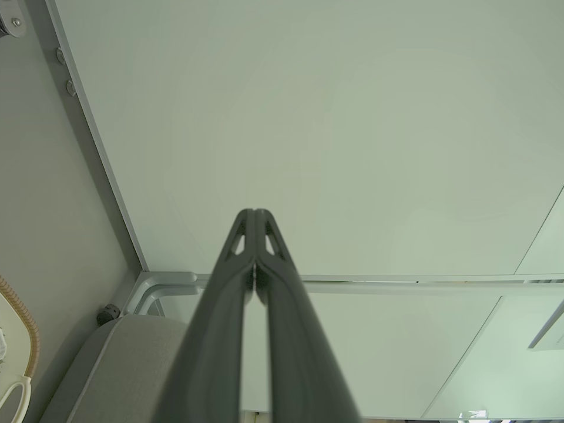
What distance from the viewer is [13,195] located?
48.2 cm

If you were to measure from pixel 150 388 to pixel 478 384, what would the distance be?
1353 mm

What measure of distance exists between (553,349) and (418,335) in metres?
0.513

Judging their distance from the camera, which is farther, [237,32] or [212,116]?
[212,116]

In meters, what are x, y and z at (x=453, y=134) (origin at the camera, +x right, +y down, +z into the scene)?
(0.365, -0.166, 0.647)

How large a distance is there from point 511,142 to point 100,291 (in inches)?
42.51

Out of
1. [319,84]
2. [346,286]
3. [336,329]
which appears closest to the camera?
[319,84]

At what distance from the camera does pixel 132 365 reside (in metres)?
0.585

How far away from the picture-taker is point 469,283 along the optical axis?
932mm

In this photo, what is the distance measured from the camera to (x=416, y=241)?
839 millimetres

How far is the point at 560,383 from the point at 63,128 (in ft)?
6.709

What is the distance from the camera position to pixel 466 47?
1.797ft

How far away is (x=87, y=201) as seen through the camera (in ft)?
2.305

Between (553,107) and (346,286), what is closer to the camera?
(553,107)

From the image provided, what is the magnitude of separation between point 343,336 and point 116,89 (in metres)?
1.069

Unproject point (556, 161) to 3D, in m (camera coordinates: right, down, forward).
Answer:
(0.614, -0.113, 0.687)

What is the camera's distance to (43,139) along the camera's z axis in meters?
0.549

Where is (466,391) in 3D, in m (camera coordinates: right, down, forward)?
(0.791, 0.777, 1.318)

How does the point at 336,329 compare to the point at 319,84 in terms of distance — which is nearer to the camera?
the point at 319,84

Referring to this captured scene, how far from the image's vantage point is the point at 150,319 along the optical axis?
69.8 cm

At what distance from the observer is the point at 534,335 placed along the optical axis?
3.523 ft

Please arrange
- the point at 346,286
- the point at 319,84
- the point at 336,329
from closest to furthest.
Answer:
the point at 319,84
the point at 346,286
the point at 336,329

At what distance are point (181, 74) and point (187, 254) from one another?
52.2 centimetres
